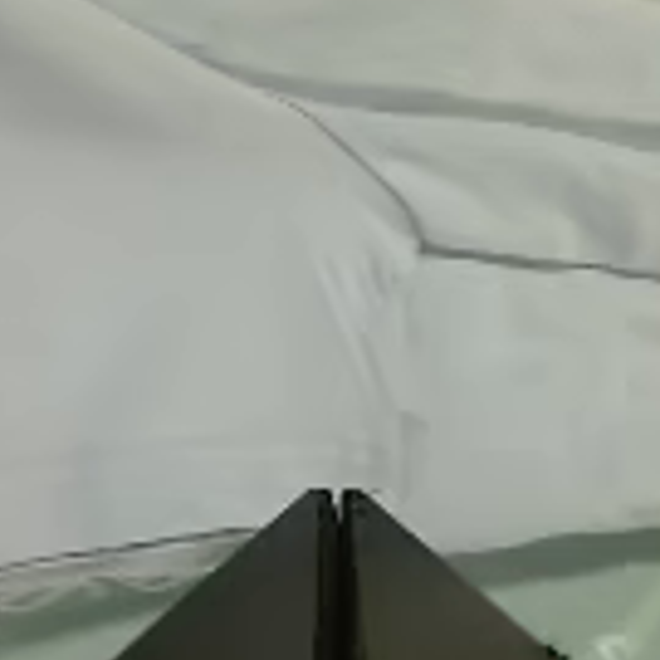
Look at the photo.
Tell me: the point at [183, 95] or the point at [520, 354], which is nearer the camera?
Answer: the point at [183, 95]
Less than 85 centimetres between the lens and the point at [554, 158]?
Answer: yes
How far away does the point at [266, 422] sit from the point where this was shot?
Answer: about 31.6 centimetres
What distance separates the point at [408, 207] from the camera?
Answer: about 33.7 centimetres
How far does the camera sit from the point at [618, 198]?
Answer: about 37.4 centimetres
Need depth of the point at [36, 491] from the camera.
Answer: about 28.7 centimetres
